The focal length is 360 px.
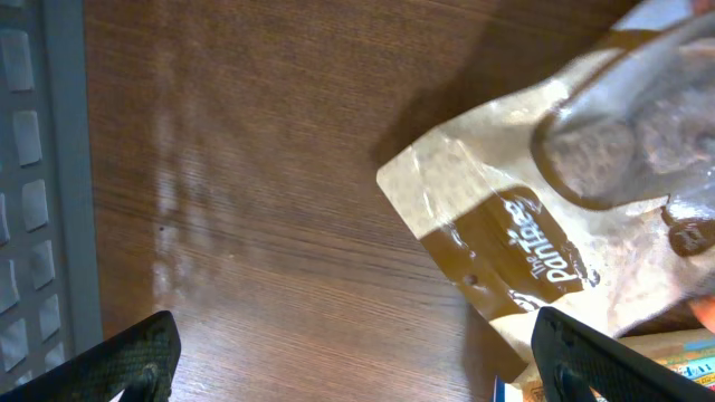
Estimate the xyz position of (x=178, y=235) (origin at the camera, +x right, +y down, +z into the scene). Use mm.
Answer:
(-125, 23, 250)

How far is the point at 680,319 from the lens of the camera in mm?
216

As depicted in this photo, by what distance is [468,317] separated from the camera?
0.237 metres

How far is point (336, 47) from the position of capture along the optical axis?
0.199 metres

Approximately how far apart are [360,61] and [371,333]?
0.579 feet

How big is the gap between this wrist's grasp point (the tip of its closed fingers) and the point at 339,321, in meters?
0.165

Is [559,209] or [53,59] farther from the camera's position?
[53,59]

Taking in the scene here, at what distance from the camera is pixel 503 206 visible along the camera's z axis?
180 mm

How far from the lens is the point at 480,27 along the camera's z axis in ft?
0.610

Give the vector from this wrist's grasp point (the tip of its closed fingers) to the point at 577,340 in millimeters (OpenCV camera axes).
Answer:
(49, -4, -17)

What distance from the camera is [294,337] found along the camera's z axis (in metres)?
0.262

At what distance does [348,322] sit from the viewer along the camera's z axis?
25.1 centimetres

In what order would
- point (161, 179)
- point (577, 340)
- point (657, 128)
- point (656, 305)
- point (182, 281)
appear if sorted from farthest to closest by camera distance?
point (182, 281), point (161, 179), point (656, 305), point (657, 128), point (577, 340)

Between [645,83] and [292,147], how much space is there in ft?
0.589

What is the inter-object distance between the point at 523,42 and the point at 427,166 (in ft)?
0.266

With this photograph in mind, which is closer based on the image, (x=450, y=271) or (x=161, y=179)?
(x=450, y=271)

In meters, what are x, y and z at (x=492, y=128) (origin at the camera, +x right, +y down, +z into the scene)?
(0.065, -0.036, 0.176)

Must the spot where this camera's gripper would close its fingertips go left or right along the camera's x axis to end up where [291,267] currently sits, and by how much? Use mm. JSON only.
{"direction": "left", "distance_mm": 45}

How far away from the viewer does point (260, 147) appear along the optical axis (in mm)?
222

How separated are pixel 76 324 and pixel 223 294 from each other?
0.342 ft

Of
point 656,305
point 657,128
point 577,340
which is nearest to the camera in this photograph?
point 577,340

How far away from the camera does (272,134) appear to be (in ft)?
0.718

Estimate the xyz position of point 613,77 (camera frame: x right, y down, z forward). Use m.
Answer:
(0.114, -0.056, 0.160)

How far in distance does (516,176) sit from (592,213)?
4.2 centimetres

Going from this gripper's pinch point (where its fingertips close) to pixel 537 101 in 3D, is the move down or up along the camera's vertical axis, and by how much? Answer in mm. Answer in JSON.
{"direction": "up", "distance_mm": 81}

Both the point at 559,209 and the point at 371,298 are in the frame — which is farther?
the point at 371,298

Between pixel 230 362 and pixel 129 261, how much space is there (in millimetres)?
107
